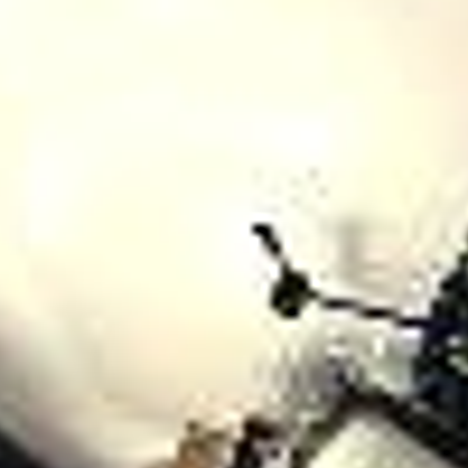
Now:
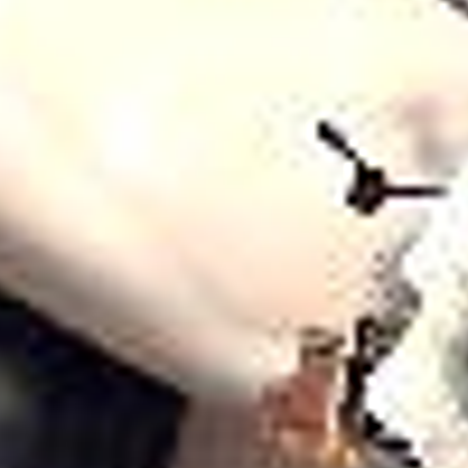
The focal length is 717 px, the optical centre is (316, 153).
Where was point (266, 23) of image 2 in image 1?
[226, 121]
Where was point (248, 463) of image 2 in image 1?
out of view
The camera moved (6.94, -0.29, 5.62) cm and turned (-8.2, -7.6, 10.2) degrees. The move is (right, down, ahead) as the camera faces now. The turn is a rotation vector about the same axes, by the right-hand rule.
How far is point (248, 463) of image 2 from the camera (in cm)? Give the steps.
Match in image 1: out of view, so can't triangulate
Estimated depth ≈ 609.5 cm
